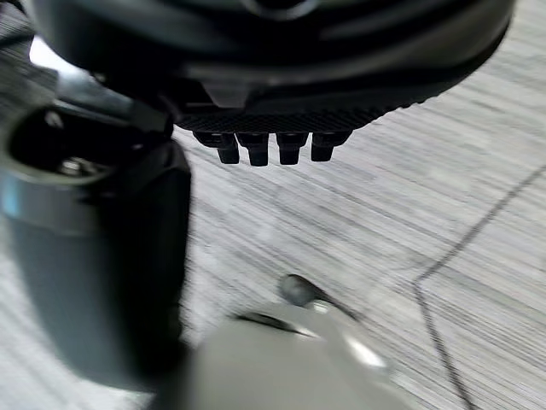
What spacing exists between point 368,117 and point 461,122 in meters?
0.713

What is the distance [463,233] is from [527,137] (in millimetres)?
262

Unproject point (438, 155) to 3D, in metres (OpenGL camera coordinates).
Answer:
(0.387, 0.133, -0.600)

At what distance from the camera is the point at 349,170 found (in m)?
0.629

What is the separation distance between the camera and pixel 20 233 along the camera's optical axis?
0.157ft

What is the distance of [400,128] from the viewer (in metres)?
0.628

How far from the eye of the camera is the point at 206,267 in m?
0.640

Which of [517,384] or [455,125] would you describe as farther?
[455,125]

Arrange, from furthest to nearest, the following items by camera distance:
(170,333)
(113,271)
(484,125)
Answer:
(484,125) → (170,333) → (113,271)

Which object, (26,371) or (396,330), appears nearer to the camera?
(396,330)

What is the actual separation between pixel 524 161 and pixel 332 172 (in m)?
0.412

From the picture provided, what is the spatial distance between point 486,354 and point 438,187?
1.161ft

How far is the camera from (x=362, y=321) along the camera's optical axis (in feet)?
1.835

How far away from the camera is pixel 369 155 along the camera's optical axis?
0.628 m

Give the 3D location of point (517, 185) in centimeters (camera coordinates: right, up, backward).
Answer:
(53.0, 5.7, -55.4)

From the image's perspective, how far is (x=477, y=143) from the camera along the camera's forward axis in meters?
0.588

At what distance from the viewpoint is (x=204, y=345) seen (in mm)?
177

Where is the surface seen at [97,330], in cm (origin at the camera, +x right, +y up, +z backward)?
(-4.2, -2.8, -6.1)

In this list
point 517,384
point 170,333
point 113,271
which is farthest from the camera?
point 517,384

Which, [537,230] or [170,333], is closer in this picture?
[170,333]

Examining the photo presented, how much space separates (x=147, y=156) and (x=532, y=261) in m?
0.745

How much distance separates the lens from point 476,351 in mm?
517

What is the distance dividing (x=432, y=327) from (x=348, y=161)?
40.6 centimetres
